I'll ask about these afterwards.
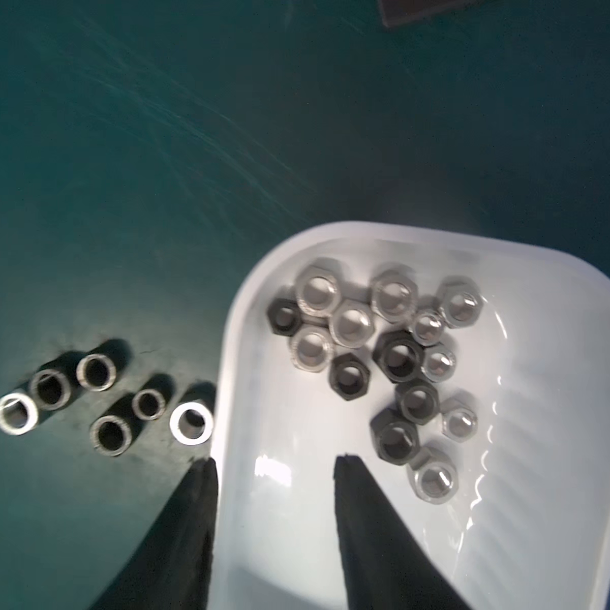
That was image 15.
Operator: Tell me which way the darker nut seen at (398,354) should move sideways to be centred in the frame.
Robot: left
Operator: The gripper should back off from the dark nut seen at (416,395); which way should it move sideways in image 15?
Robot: left
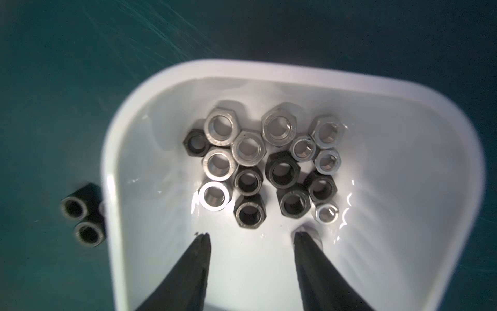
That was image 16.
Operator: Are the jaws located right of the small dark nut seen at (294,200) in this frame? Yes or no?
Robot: No.
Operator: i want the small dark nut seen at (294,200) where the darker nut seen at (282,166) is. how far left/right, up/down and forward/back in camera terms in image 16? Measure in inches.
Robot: left 0 / up 1 / back 0
